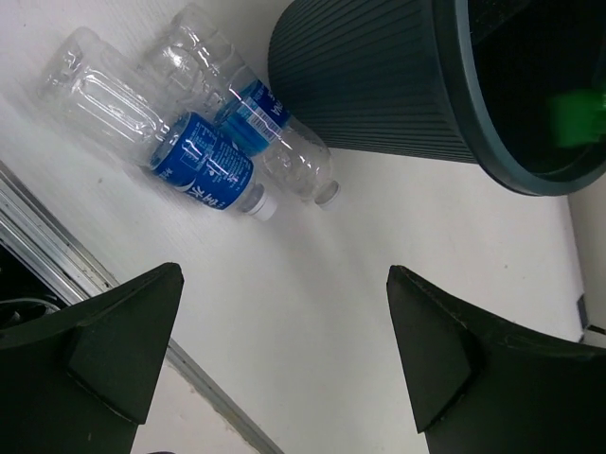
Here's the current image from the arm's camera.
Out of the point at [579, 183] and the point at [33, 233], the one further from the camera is the point at [33, 233].
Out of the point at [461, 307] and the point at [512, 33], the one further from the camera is the point at [512, 33].
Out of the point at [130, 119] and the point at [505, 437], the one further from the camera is the point at [130, 119].
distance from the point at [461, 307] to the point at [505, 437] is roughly three centimetres
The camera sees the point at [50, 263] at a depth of thirty-one centimetres.
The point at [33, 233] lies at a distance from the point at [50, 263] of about three centimetres.
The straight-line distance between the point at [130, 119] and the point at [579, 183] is thirty-five centimetres.
